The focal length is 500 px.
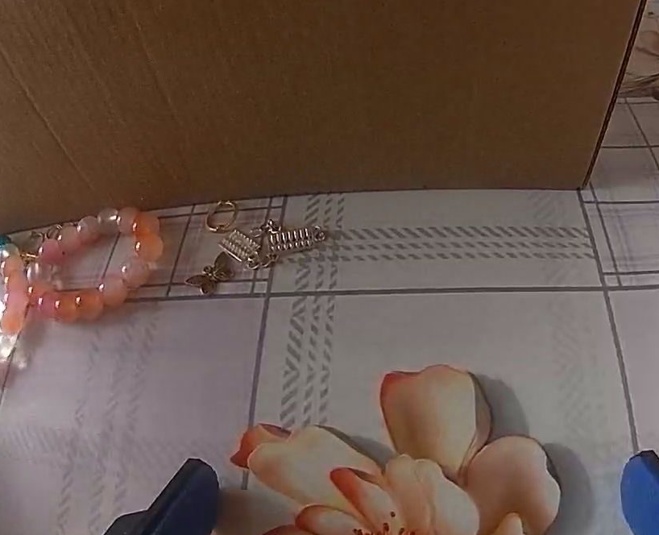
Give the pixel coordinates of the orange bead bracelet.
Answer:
(93,270)

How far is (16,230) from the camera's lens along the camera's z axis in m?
0.19

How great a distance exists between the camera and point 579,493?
3.80 inches

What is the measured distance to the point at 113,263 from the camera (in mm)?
166

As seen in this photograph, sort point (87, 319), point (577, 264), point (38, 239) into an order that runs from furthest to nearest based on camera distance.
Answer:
point (38, 239) > point (87, 319) > point (577, 264)

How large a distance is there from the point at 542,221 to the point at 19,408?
18.3cm

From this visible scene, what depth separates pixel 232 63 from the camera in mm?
121

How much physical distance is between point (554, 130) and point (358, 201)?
66 mm

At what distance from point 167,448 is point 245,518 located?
30mm

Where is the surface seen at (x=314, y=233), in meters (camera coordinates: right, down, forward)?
(-0.005, -0.011, 0.156)

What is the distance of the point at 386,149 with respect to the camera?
14.6 cm

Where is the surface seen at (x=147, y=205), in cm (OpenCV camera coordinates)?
(-6.7, -2.4, 17.3)

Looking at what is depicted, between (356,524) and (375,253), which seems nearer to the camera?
(356,524)

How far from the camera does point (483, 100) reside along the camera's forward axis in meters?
0.12

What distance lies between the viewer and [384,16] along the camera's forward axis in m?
0.11

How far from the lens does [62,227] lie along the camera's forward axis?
0.18 m

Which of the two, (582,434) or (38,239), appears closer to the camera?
(582,434)

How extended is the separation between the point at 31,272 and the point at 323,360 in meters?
0.12
